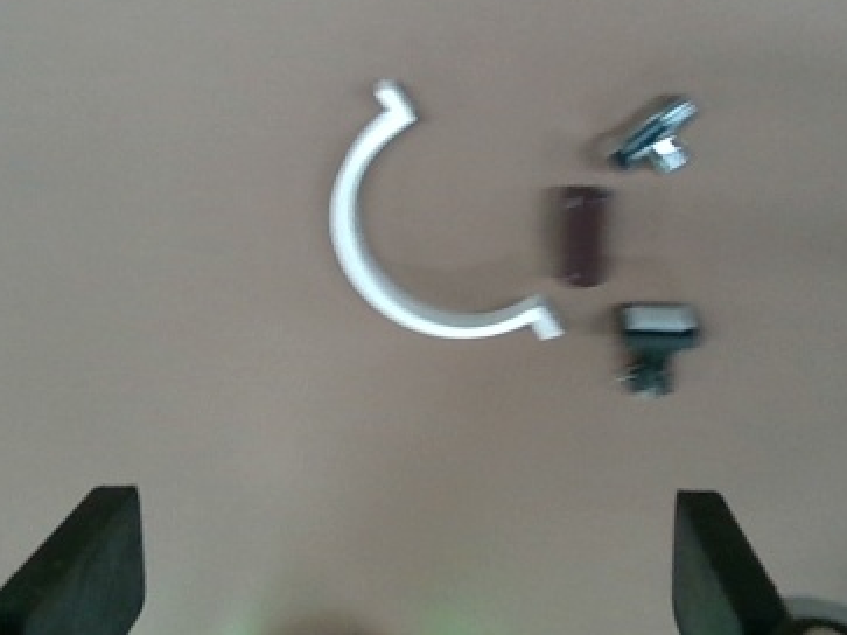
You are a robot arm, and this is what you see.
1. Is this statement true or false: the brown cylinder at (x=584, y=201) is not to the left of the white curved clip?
true
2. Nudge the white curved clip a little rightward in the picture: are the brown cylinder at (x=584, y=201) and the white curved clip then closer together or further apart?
closer together
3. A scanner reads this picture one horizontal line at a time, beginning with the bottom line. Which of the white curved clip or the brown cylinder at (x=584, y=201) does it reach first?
the white curved clip
